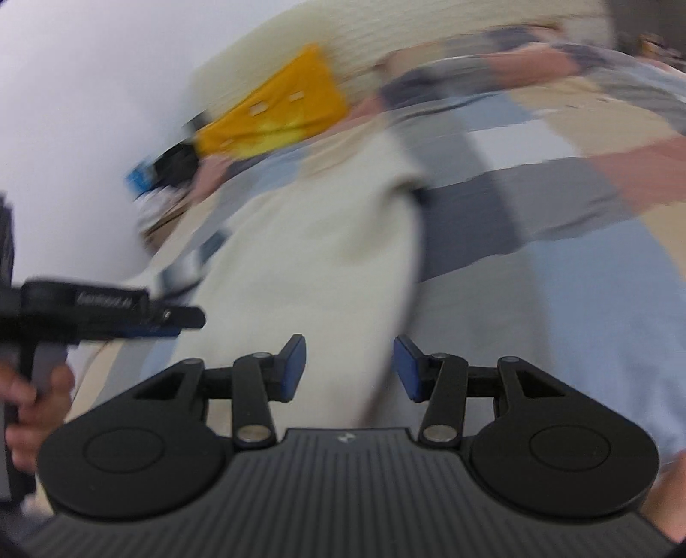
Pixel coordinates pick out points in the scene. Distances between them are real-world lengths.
Input: how far apart point <150, 27> and point <277, 218>
Output: 59.9 inches.
Input: Distance of point <520, 235> relative to point <232, 144>?
Output: 44.2 inches.
Input: Report the depth value at point <545, 219>.
Output: 12.1 inches.
Input: Depth check: which is nearer the camera, point <520, 235> or point <146, 89>?
Output: Point <520, 235>.
Input: whether point <277, 218> is farther from the viewer than point <232, 144>
Output: No.
Input: From point <320, 104>, how far is point <545, 219>?
Output: 35.5 inches.
Input: is the camera less than 30 inches away from point <150, 27>
Output: No.
